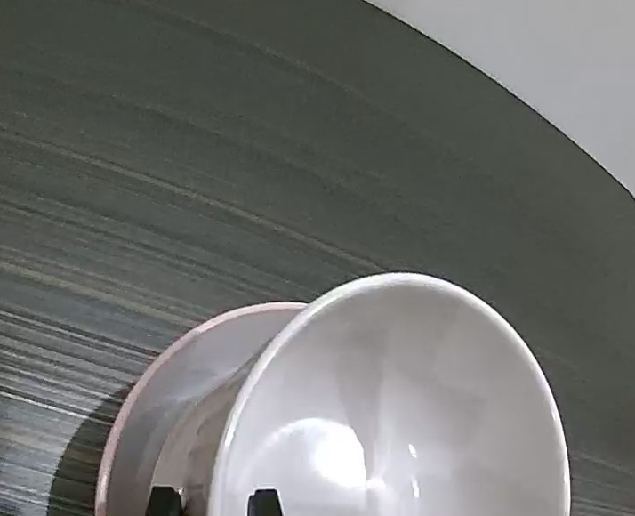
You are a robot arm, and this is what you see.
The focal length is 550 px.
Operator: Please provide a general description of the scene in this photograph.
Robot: A glossy white, rounded vessel resembling a cup or bowl is tilted so that its empty interior is visible, and it overlaps a pale dish with a pinkish rim. They are seen against a dark grey-green surface with streaked, wood-like grain and a curved edge, beyond which lies a plain light grey area. Two small black tips, probably those of the gripper, appear at the bottom of the view.
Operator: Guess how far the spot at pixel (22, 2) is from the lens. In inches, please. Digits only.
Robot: 11.9
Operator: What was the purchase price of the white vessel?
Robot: The photograph cannot reveal its price.
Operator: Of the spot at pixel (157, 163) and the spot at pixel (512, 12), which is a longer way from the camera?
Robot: spot at pixel (512, 12)
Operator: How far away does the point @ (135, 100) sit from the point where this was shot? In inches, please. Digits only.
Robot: 12.0
